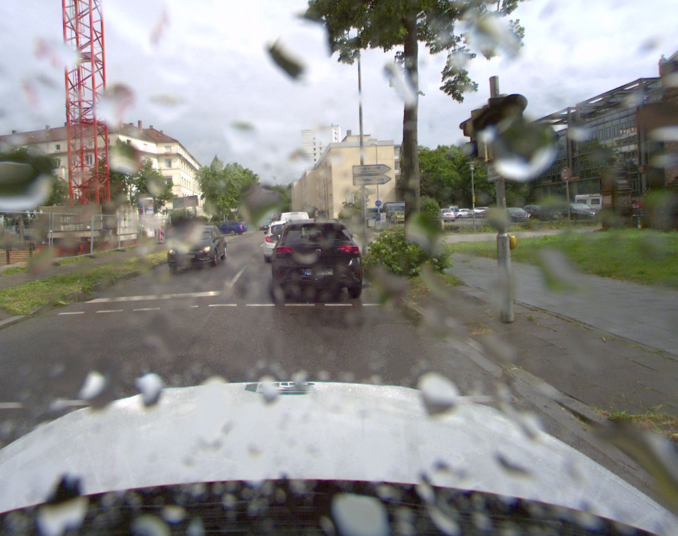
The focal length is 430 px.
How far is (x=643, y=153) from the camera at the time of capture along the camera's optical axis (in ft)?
197

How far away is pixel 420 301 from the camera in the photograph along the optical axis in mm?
8044

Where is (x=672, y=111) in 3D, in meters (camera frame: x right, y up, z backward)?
(38.31, 18.46, -55.10)

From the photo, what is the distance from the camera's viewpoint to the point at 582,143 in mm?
71648

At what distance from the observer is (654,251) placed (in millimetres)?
11235

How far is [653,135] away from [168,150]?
71.5 m

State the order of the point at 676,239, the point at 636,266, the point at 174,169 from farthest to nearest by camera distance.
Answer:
the point at 174,169
the point at 676,239
the point at 636,266

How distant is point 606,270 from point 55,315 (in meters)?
10.7

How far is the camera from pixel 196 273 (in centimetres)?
1274

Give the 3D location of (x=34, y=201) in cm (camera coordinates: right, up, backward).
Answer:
(-2986, 625, -3699)

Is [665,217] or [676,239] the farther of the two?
[665,217]

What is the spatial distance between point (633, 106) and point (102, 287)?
69447 millimetres

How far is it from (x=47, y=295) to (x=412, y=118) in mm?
8822

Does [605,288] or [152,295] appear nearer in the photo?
[605,288]

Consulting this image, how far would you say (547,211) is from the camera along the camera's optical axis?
38462mm

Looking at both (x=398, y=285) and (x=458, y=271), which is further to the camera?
(x=458, y=271)

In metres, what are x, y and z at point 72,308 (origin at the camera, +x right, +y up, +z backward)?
(-5.39, -0.82, -7.96)

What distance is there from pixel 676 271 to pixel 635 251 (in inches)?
125

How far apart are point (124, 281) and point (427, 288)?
8.53m

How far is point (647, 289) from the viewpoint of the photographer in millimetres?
8106

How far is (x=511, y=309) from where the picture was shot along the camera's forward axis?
6.20 m

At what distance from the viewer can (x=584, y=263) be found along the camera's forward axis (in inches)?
416

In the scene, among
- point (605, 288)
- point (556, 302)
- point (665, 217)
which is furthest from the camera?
point (665, 217)
